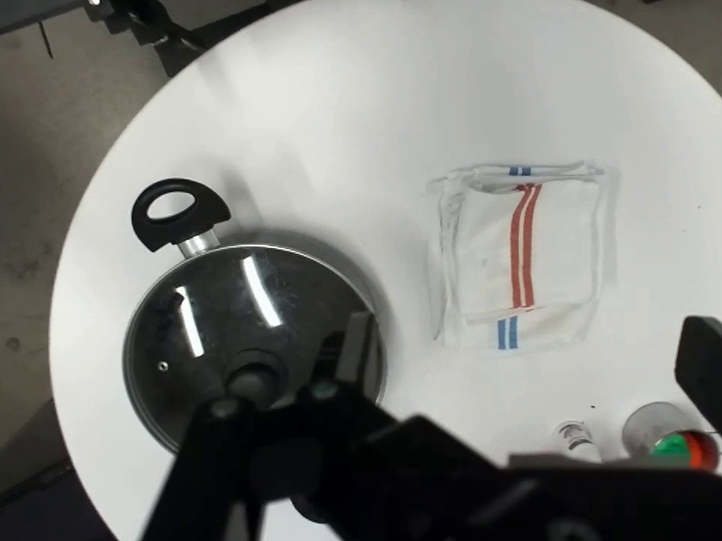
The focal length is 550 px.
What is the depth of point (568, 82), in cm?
58.6
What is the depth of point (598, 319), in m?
0.662
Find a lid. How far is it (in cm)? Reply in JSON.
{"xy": [225, 323], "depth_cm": 52.3}
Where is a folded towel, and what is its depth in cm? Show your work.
Pixel: (556, 247)
Edges: (518, 165), (518, 351)
Span in the image = 351 - 165 = 186 px
True span ≈ 21.1 cm
Depth = focal length · true span / span in the image = 550 · 21.1 / 186 = 62.4 cm
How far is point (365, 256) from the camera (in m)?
0.623
